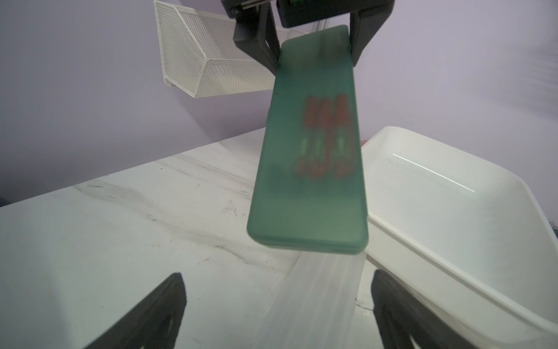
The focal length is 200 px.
Tell me how far into the scene point (427,97) sits, measured from the camera.
(A) 99.4cm
(B) 70.2cm
(C) 49.6cm
C
Tell me how far into the scene point (480,322) sits, measured from the camera.
(A) 11.0cm
(B) 57.8cm
(C) 19.1cm
(D) 33.2cm
C
Tell me how far into the scene point (257,256) sits, measured from the camera.
(A) 10.4cm
(B) 25.8cm
(C) 6.6cm
(D) 16.3cm
B
Tell me how far into the scene point (332,163) sits, measured from the camera.
(A) 27.7cm
(B) 133.5cm
(C) 60.8cm
(D) 12.6cm
D
Tell me how far into the scene point (125,301) sits, measured from the camera.
(A) 19.6cm
(B) 42.4cm
A
